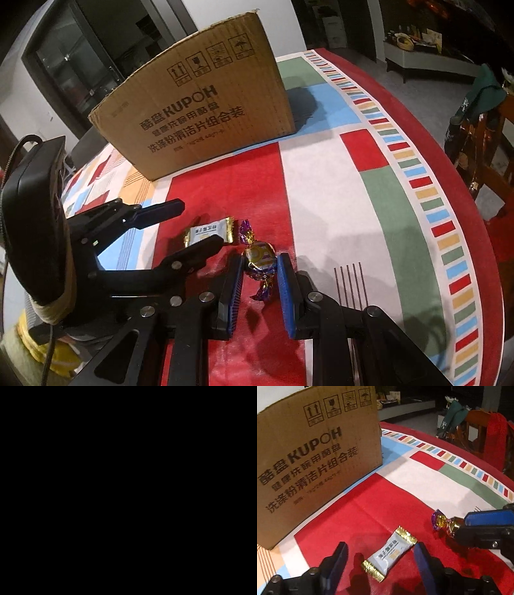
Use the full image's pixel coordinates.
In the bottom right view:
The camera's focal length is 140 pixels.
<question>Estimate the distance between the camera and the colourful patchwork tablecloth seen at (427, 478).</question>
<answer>21.0 cm</answer>
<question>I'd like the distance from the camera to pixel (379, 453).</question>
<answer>21.5 cm</answer>
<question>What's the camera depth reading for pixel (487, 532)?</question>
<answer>7.8 cm</answer>
